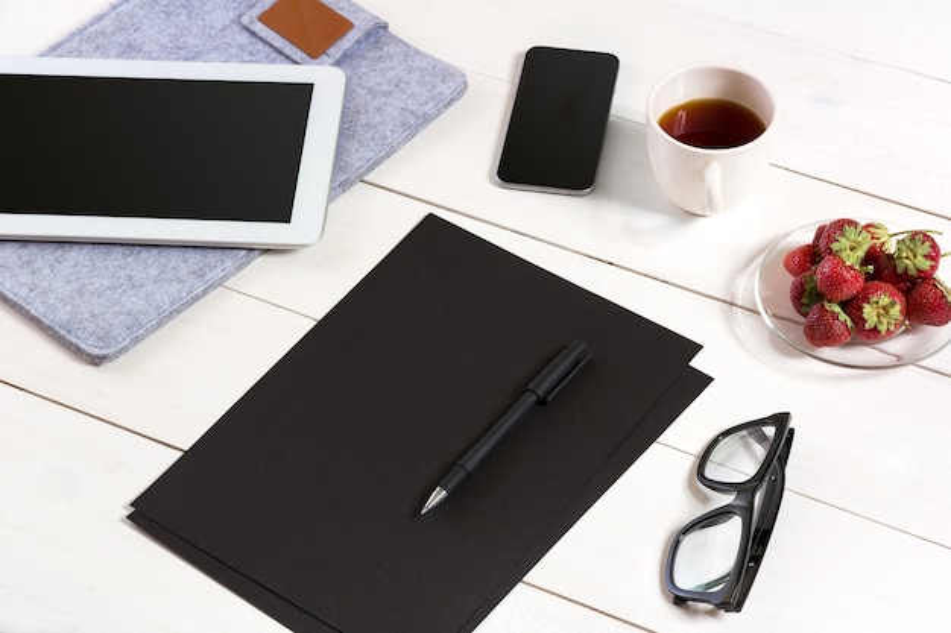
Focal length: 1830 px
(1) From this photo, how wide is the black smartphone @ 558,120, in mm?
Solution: 67mm.
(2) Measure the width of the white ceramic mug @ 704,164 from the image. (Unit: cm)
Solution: 7.8cm.
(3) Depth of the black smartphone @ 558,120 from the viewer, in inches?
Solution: 50.6in.
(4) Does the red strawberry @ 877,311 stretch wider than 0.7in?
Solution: Yes.
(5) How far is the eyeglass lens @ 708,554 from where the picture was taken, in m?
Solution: 1.103m.
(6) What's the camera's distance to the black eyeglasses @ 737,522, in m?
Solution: 1.112m.
